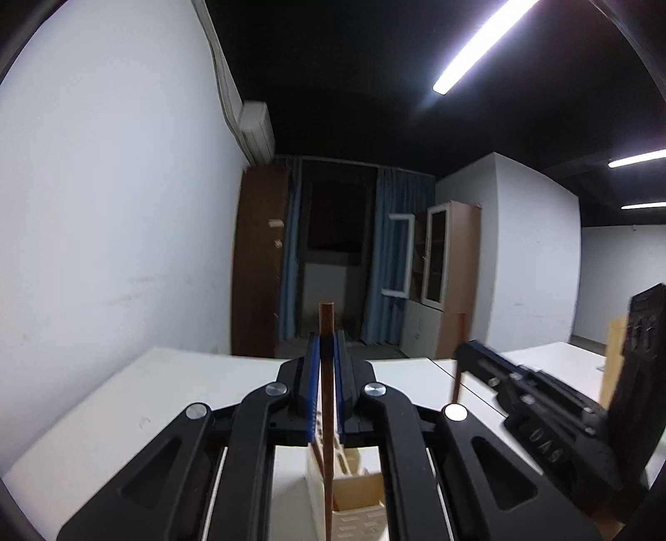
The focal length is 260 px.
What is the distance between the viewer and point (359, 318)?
3.486 metres

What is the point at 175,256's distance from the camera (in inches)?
44.43

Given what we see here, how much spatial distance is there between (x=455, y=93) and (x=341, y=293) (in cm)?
296.4

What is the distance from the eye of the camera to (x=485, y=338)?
81.76 inches

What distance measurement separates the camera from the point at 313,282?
371.2 cm

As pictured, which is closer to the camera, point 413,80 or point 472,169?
point 413,80

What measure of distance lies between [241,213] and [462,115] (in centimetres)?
235.1

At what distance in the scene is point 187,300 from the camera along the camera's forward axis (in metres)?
1.315

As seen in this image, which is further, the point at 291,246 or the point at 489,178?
the point at 291,246

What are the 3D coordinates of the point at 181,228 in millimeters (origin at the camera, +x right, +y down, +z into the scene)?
(-778, -271, 1171)

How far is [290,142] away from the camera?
276.3 centimetres

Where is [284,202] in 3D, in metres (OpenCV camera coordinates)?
(-0.408, -0.702, 2.242)

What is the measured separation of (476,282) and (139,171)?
8.941ft

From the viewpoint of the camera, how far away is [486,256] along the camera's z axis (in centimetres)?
215.6

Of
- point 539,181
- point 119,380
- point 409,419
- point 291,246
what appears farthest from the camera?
point 291,246

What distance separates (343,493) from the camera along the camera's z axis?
0.730ft

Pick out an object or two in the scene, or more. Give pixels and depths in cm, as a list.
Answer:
- brown chopstick [327,400]: 12.1 cm

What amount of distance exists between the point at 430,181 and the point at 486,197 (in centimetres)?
125.6
